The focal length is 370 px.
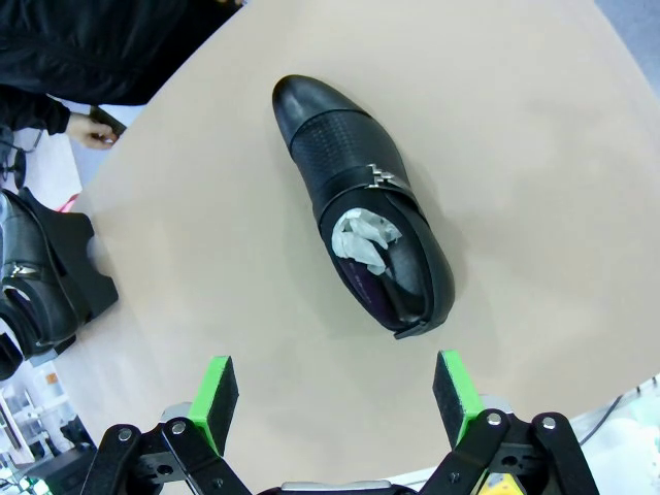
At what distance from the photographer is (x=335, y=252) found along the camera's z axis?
0.289 meters

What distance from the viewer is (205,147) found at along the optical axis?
0.429m

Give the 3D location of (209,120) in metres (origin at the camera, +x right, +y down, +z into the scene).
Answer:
(-0.147, -0.166, 0.421)

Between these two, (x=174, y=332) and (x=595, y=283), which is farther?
(x=174, y=332)

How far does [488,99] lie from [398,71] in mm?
90

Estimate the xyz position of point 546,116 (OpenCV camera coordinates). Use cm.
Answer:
(19.6, -12.7, 28.4)

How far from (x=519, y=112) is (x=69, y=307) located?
0.627 m

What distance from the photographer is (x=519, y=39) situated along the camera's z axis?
10.94 inches

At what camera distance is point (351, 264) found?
0.298 m

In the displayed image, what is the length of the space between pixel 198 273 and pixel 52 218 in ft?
0.908

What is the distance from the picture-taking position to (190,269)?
1.547 ft

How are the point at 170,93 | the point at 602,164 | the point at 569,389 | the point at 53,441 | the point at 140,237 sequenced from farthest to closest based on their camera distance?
the point at 53,441 > the point at 140,237 > the point at 170,93 > the point at 569,389 > the point at 602,164

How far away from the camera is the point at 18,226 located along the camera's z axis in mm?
423

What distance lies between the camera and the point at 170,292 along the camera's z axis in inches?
19.47

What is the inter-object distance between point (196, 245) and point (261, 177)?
132mm

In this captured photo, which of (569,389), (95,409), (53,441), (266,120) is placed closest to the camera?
(569,389)

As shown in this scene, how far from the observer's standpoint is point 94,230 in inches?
21.67

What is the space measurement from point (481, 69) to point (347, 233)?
0.203 metres

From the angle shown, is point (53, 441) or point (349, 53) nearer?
point (349, 53)

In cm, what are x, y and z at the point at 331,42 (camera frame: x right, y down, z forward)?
(0.1, -22.3, 34.8)

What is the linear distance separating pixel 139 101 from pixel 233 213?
0.432m

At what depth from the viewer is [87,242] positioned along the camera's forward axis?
1.734 ft

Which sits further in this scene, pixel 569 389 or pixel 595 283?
pixel 569 389
